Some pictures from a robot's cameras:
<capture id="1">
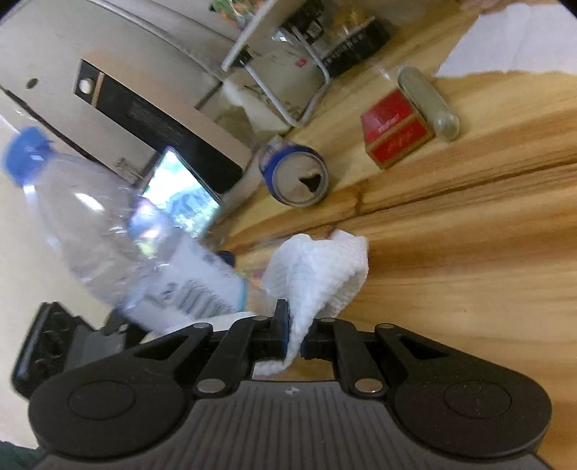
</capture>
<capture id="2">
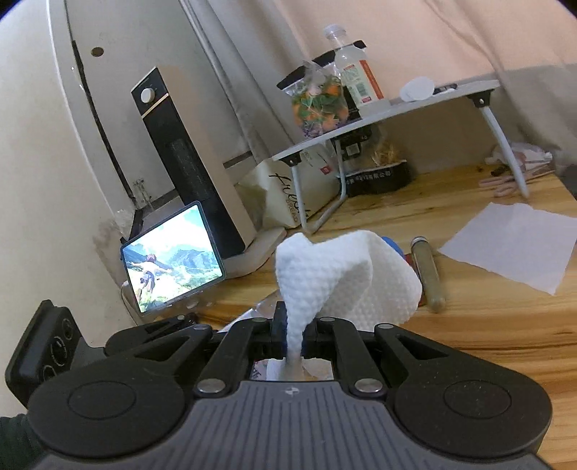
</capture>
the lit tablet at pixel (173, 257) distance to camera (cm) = 50.8
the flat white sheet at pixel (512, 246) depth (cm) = 25.8
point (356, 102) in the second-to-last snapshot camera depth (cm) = 34.8
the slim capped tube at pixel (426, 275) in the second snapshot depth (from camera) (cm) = 27.8
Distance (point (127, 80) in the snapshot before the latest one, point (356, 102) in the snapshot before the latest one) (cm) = 46.6
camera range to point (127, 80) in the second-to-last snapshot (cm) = 40.7
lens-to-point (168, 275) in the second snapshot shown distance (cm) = 50.7
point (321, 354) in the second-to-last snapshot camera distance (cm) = 8.7
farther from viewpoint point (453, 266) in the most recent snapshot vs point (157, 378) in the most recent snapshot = point (453, 266) in the most recent snapshot
